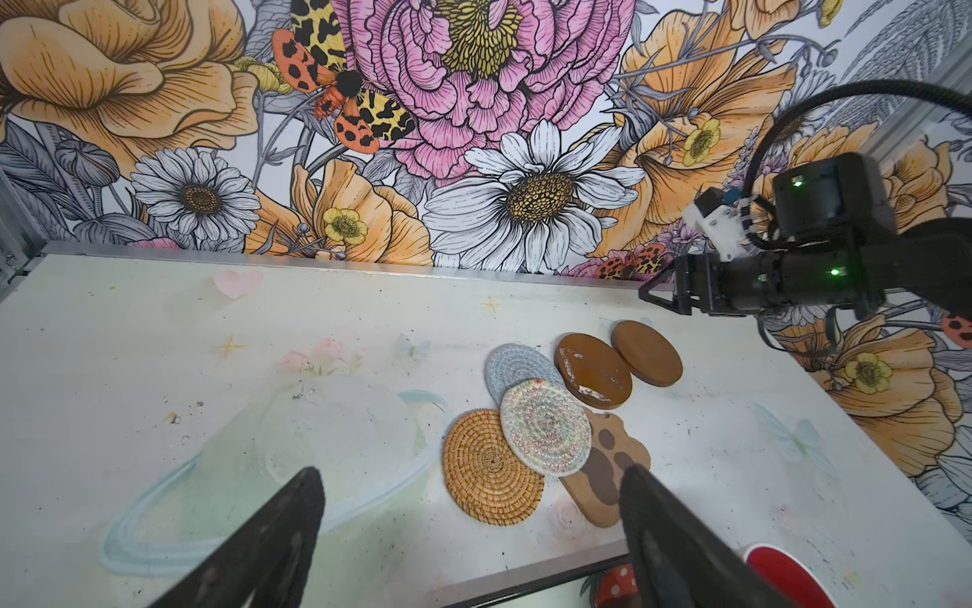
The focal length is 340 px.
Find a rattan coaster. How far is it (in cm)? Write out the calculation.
Location: (494, 488)
Endpoints: (451, 496), (514, 454)
Span in the image = sqrt((514 - 451)**2 + (496 - 454)**2) = 76 px
True span ~ 7.7 cm
Distance = focal length * true span / span in the image = 340 * 7.7 / 76 = 34.4 cm
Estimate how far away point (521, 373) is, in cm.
43.9
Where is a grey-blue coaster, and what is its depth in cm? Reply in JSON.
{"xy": [514, 364], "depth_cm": 44.7}
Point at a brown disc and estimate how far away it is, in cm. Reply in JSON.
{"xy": [592, 368], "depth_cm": 46.8}
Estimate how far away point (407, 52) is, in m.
0.37
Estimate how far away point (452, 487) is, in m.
0.32
